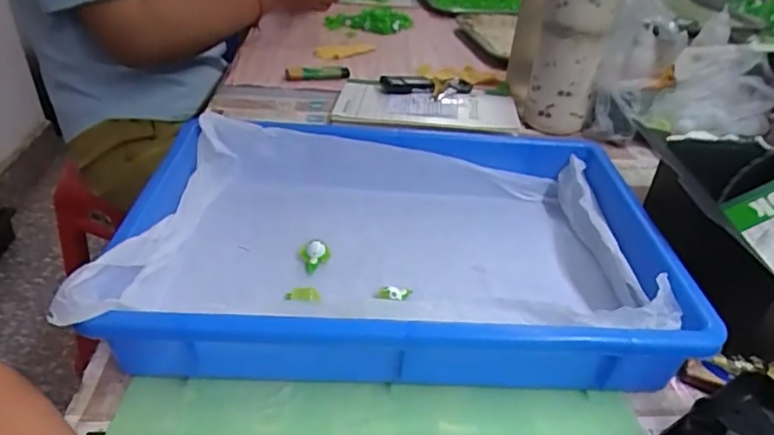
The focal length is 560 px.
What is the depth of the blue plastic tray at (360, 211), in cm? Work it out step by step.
Edge pixels: (50, 304), (725, 325)
True size ≈ 50.4 cm
Apparent size = √((725 - 50)² + (325 - 304)²) = 675 px
Depth = focal length × true size / apparent size = 560 × 50.4 / 675 = 41.8 cm
